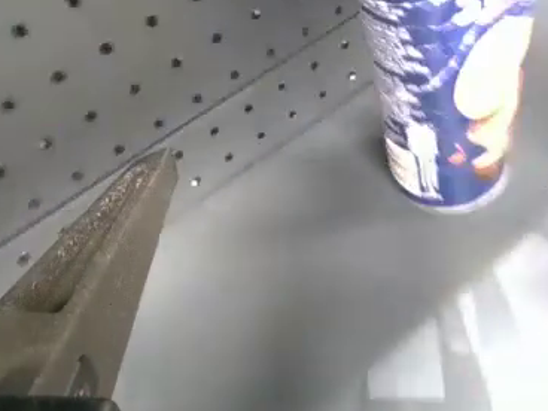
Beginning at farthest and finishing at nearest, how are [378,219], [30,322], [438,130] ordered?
[378,219]
[438,130]
[30,322]

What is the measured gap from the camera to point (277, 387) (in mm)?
229

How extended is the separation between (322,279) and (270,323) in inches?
1.42

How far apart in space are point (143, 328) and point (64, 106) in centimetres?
12.0

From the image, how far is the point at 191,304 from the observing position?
27.1 centimetres

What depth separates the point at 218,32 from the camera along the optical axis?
266mm

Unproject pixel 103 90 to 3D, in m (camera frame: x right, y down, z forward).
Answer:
(-0.085, -0.058, 0.253)

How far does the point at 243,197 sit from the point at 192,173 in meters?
0.034

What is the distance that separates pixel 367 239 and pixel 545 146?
0.124m

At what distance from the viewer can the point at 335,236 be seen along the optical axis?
276 mm

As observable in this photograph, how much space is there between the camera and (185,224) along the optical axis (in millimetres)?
311

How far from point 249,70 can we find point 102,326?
22.5 centimetres

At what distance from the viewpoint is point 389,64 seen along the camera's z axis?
0.662 feet

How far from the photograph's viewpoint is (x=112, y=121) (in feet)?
0.871

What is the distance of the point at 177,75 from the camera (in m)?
0.269

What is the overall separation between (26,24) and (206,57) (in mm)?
87

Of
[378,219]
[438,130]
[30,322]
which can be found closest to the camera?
[30,322]

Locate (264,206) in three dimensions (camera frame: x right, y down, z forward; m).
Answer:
(-0.005, 0.000, 0.304)

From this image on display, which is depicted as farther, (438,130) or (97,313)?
(438,130)

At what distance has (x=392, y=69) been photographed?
0.663 feet

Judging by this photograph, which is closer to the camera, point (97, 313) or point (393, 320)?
point (97, 313)

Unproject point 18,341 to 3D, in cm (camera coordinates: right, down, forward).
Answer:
(-3.8, 2.1, 7.8)

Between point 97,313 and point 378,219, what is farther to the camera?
point 378,219
